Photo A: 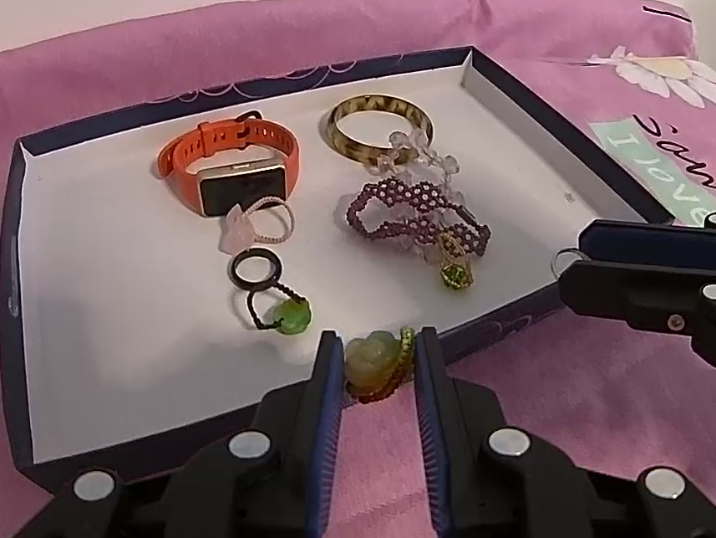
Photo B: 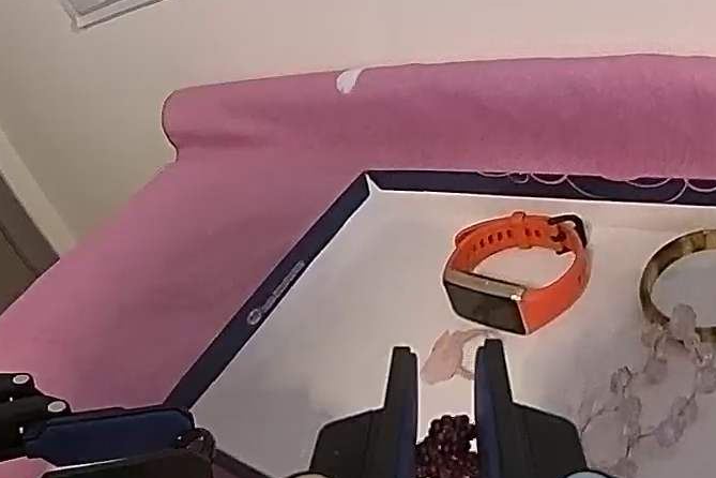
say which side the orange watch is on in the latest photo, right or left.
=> right
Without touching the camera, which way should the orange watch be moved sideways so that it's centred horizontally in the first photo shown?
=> right
